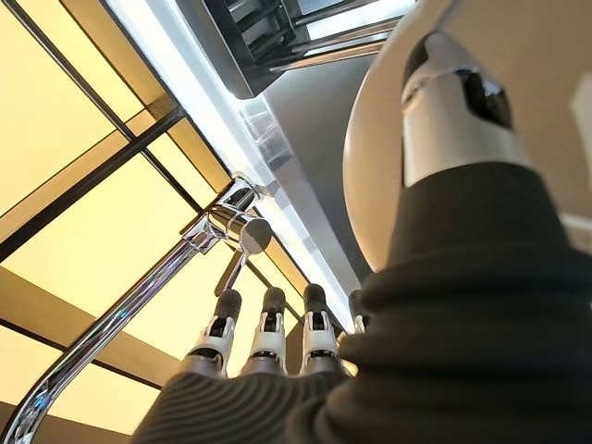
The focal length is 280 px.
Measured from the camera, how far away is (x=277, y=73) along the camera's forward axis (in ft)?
0.882

